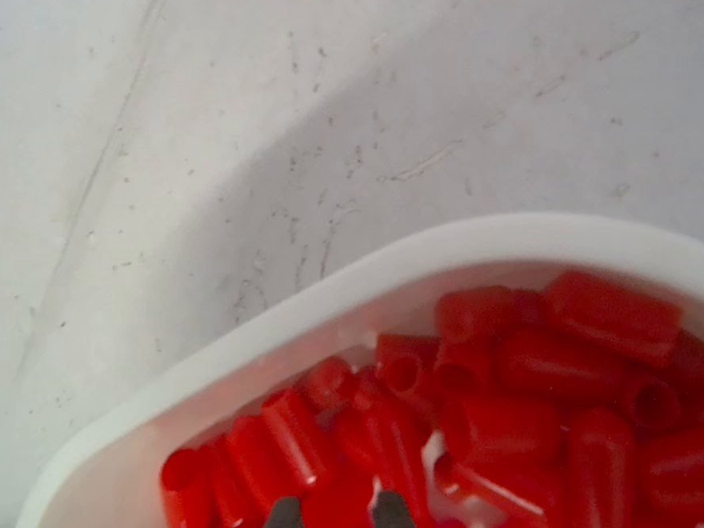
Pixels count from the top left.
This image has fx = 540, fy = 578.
Camera-to-surface at (x=655, y=49) range, in centimeters? Use a full sentence. The estimated depth of the surface at (x=655, y=49) from the camera is 12.3 centimetres.
Find the distance between the surface at (x=558, y=26) and the camera. [centimeters] Use a full sentence. The estimated depth of the surface at (x=558, y=26) from the camera is 13.1 centimetres.
Out of the surface at (x=354, y=438) and the surface at (x=234, y=246), which one is the farther away? Use a full sentence. From the camera's viewpoint, the farther of the surface at (x=354, y=438) and the surface at (x=234, y=246) is the surface at (x=234, y=246).
